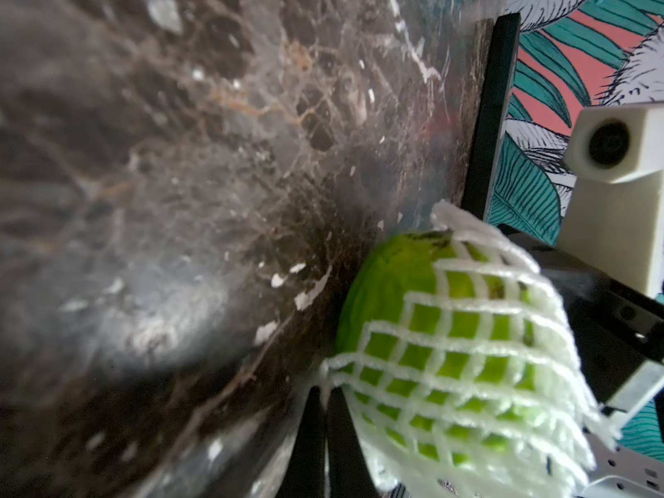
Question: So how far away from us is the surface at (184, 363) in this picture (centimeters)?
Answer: About 5.6 cm

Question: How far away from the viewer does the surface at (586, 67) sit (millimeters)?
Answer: About 480 mm

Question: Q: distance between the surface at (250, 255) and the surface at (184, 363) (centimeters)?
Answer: About 2.5 cm

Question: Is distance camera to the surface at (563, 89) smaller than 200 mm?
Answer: No

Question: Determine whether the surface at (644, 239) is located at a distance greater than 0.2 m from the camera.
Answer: No

